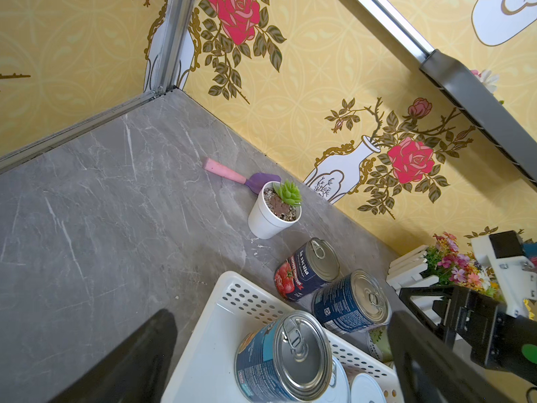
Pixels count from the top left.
The along-axis distance from the fingertips to the dark can at 311,267 works out to 8.3 inches.
The along-axis distance from the fingertips to the dark-labelled can at 284,356 works out to 3.5 inches.
The along-axis distance from the fingertips to the white pot at 266,224 works out to 11.8 inches.
Relative to my fingers, the dark can at 311,267 is on my right.
Centering the claw on the dark-labelled can at 284,356 means moving it 0.3 inches to the right and 7.0 inches down.
In this image, the white pot at 266,224 sits on the gripper's left.
